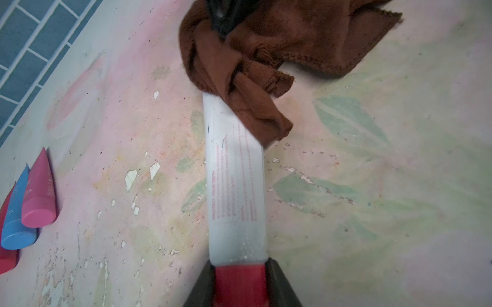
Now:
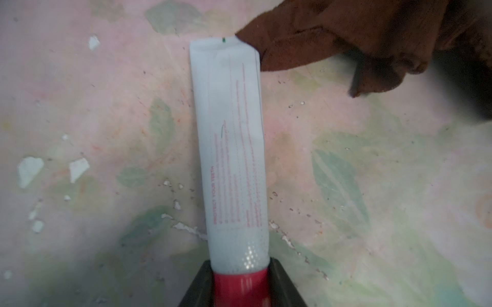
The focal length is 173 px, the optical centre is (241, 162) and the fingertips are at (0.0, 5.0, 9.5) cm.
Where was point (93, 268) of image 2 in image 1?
[167, 231]
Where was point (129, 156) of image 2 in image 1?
[181, 152]
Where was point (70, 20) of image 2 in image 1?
[144, 88]
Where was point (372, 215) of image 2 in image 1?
[390, 133]
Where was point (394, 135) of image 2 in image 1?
[396, 56]
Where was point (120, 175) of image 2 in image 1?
[177, 166]
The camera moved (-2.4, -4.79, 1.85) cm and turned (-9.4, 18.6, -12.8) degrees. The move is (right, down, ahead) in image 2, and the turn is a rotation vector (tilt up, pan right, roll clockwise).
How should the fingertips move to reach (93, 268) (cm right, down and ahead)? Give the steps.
Same point in image 1: (167, 231)
Lens distortion: small
With the camera's turn undone = (167, 231) rotated by (9.4, -18.6, 12.8) degrees = (79, 184)
Parallax in y = 184 − 268 = -84 px
Pixels from centre = 184 − 162 = 22 px
Depth = (focal length × move down − pixels from centre × move ahead) / parallax = (173 × (-4.79) − 22 × 1.85) / (-84) = (-828.67 − 40.7) / (-84) = -869.37 / (-84) = 10.3 cm
Right of the camera ≈ -8.9 cm
Down from the camera ≈ 5.9 cm
From the fingertips = (right, down, depth) − fingertips = (-8.9, 5.9, 10.3) − (0.0, 5.0, 9.5) = (-8.9, 0.9, 0.8) cm
Would the fingertips close on that exact spot? no
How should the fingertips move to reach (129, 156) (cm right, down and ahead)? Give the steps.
Same point in image 1: (181, 152)
Lens distortion: small
With the camera's turn undone = (181, 152) rotated by (9.4, -18.6, 12.8) degrees = (113, 95)
Parallax in y = 95 − 156 = -61 px
Pixels from centre = 95 − 162 = -67 px
Depth = (focal length × move down − pixels from centre × move ahead) / parallax = (173 × (-4.79) − (-67) × 1.85) / (-61) = (-828.67 − (-123.95)) / (-61) = -704.72 / (-61) = 11.6 cm
Right of the camera = (x − centre x) × depth / focal length = (129 − 241) × 11.6 / 173 = -7.5 cm
Down from the camera = (y − centre y) × depth / focal length = (156 − 162) × 11.6 / 173 = -0.4 cm
From the fingertips = (right, down, depth) − fingertips = (-7.5, -0.4, 11.6) − (0.0, 5.0, 9.5) = (-7.5, -5.4, 2.1) cm
Would the fingertips close on that exact spot? no
